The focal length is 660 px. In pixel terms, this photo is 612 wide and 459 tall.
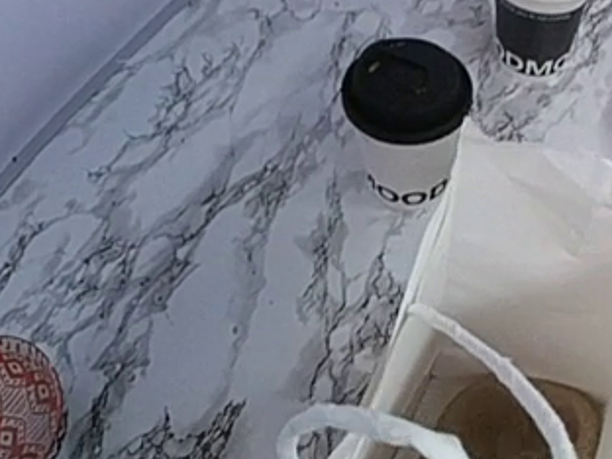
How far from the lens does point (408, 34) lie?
620 millimetres

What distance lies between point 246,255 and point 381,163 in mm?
131

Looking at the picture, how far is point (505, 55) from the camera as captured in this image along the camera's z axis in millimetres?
556

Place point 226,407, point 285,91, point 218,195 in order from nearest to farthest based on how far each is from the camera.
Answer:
point 226,407, point 218,195, point 285,91

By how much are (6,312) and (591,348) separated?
448mm

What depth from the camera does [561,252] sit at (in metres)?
0.243

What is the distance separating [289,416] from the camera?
1.455ft

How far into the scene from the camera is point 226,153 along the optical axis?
572 millimetres

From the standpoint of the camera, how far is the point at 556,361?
33.4 centimetres

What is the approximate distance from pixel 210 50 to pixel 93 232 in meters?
0.225

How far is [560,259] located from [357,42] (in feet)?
1.388

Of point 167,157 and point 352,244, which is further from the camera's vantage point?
point 167,157

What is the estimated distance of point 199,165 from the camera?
568mm

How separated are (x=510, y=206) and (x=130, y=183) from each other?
1.348 feet

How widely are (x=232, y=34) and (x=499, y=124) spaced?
0.932ft

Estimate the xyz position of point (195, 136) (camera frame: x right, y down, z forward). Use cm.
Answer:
(-10.0, -8.4, 58.7)

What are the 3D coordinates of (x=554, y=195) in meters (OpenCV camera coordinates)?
(0.085, -0.012, 0.216)

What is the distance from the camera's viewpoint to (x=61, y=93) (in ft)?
2.110

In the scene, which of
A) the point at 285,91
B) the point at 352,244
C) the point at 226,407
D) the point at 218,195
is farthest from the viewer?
the point at 285,91

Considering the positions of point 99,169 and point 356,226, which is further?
point 99,169

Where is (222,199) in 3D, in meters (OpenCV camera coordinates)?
(-0.069, -0.025, 0.546)

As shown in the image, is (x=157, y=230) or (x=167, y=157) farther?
(x=167, y=157)

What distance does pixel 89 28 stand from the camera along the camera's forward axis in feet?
2.092
